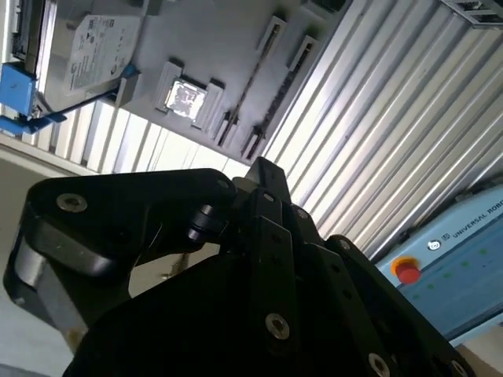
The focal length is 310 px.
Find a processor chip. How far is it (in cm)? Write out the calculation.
Position in the image: (185, 97)
Endpoints: (170, 92), (200, 106)
Span in the image = √((200 - 170)² + (106 - 92)²) = 33 px
True span ≈ 3.5 cm
Depth = focal length · true span / span in the image = 310 · 3.5 / 33 = 32.9 cm
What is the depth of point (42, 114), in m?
0.21
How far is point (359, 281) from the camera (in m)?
0.10
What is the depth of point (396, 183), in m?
0.40
